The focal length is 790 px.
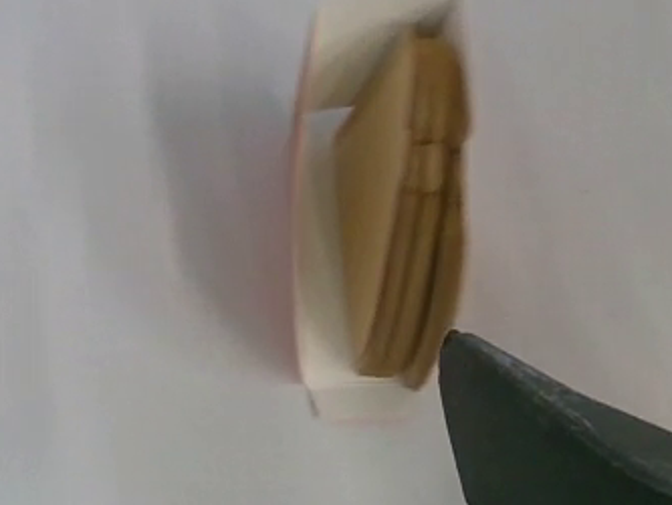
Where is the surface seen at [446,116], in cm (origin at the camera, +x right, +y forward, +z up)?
(3.9, 29.6, 4.9)

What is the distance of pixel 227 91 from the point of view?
0.41 meters

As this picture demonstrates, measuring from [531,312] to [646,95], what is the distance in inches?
5.31

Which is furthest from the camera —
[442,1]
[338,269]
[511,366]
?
[338,269]

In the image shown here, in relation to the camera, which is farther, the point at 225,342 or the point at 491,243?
the point at 491,243

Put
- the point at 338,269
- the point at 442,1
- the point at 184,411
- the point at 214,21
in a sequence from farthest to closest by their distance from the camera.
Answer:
the point at 214,21
the point at 338,269
the point at 184,411
the point at 442,1

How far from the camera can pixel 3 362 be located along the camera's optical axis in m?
0.36

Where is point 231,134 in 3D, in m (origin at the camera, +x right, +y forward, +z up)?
(-0.054, 0.401, 0.060)

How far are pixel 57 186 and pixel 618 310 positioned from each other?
283 millimetres

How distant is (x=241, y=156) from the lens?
0.40 m

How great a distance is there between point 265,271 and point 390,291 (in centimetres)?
8.6

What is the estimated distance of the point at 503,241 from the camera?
40.6 cm

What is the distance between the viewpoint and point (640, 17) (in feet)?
1.48

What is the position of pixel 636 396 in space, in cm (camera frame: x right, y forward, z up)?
(14.0, 39.5, -6.8)

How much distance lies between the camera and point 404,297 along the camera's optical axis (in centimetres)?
32.1

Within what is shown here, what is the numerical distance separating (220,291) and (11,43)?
0.571 feet

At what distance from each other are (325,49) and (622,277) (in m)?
0.20

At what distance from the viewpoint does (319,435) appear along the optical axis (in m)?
0.37

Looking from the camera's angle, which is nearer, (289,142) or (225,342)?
(225,342)

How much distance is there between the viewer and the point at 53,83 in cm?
39.5

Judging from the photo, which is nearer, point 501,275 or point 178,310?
point 178,310

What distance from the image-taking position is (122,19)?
0.41 metres

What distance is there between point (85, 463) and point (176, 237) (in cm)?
11.6
